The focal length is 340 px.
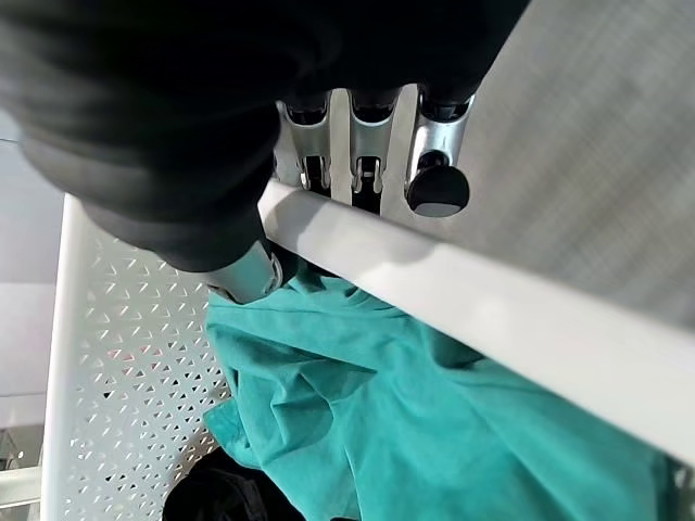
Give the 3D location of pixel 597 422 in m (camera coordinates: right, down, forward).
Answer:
(0.076, 0.041, 0.097)

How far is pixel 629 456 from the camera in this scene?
3.77 inches

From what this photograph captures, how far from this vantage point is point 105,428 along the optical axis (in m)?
0.250

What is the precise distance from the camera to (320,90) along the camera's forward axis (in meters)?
0.090

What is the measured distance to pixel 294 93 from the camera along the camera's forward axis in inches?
3.18

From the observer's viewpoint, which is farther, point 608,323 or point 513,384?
point 513,384

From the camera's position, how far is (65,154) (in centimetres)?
6.1

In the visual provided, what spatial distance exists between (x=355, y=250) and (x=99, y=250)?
6.20 inches

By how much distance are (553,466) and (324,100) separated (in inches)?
5.41

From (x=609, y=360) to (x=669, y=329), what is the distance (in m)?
0.012

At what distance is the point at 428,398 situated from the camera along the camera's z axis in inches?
5.09

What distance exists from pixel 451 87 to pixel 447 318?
6.5 centimetres

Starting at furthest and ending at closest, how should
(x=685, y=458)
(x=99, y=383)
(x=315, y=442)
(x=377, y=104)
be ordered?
(x=99, y=383) → (x=315, y=442) → (x=377, y=104) → (x=685, y=458)

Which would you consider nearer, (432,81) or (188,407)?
(432,81)

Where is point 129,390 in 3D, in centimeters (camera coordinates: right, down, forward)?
(-14.5, 8.2, 24.8)

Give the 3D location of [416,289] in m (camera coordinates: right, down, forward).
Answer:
(0.024, 0.003, 0.096)

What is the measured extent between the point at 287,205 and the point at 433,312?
0.067m

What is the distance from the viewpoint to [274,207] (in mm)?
130

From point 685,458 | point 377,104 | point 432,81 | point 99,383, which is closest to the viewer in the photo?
point 685,458

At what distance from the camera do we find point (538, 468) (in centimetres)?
10.7

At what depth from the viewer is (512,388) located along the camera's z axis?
109 mm

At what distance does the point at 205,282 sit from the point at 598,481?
129 mm

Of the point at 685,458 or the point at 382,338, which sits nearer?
the point at 685,458
